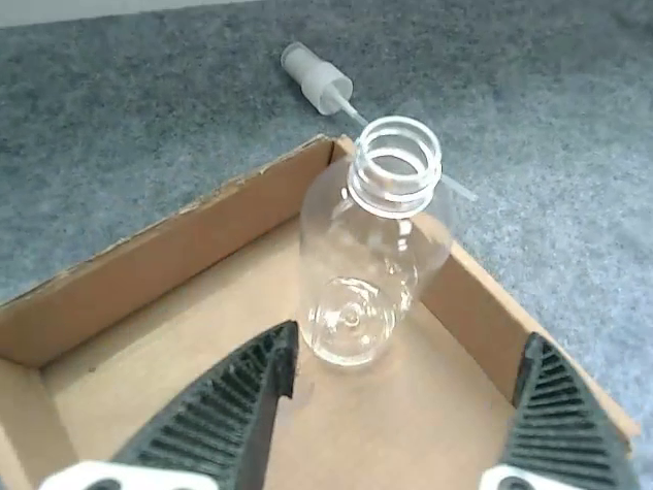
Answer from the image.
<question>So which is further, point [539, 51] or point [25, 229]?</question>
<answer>Point [539, 51].</answer>
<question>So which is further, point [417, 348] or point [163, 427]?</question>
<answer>Point [417, 348].</answer>
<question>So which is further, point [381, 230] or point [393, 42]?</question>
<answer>Point [393, 42].</answer>
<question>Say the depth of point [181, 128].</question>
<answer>Approx. 243 millimeters.</answer>
